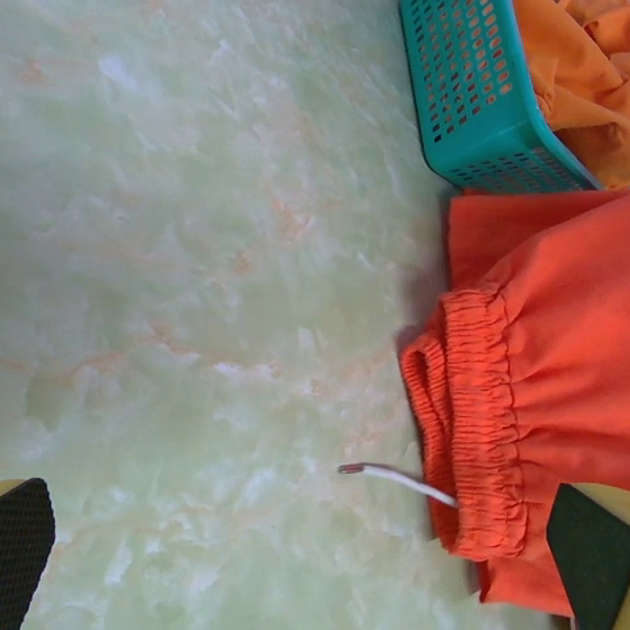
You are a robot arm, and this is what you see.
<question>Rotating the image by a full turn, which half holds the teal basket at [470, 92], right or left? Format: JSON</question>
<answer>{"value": "right"}</answer>
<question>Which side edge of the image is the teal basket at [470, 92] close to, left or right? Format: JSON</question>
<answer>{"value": "right"}</answer>
